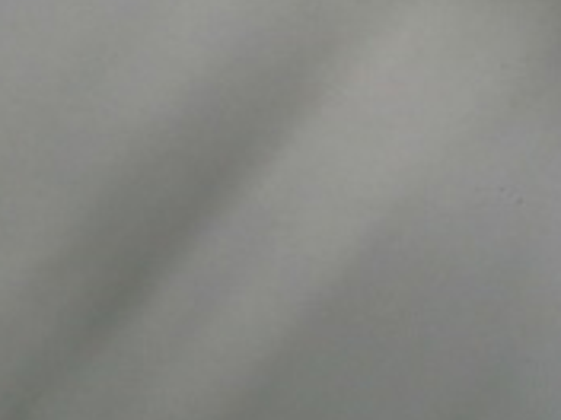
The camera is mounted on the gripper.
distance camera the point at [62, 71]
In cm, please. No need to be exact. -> 17 centimetres
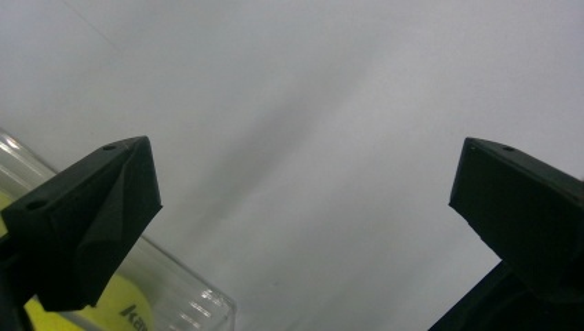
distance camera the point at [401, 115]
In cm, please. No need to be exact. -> 18 centimetres
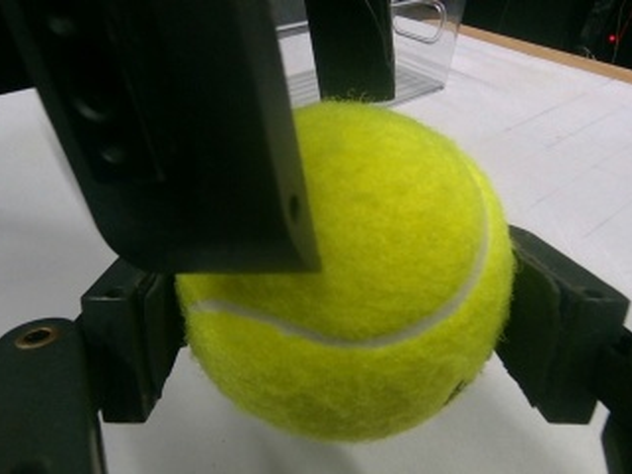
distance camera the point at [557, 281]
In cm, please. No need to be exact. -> 7 centimetres
